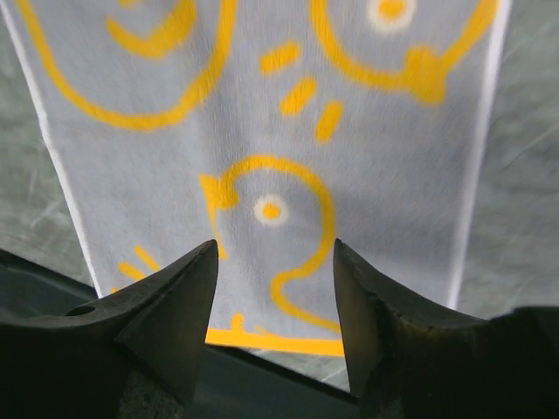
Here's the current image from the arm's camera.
Question: If you measured from the camera, would the point at <314, 57> or the point at <383, 321> be closer?
Answer: The point at <383, 321>.

Question: Does the point at <395, 164> sit beyond the 240 millimetres mark from the camera?
Answer: No.

Question: I want to know how far the point at <70, 57> is from the camera. In mm, please. Roughly is fine. Don't use digits.
Answer: One hundred eighty-two millimetres.

Question: What is the depth value of the point at <278, 117>, in mm? Roughly is fine. Don't use digits.
Answer: One hundred seventy-seven millimetres.

Question: Give the depth of the point at <141, 75> relative to the camera. In mm, please. Roughly is fine. Don't use digits.
Answer: One hundred eighty millimetres.

Question: Camera distance of the point at <242, 183>, in mm? Roughly is fine. Don't use digits.
Answer: One hundred ninety-five millimetres.

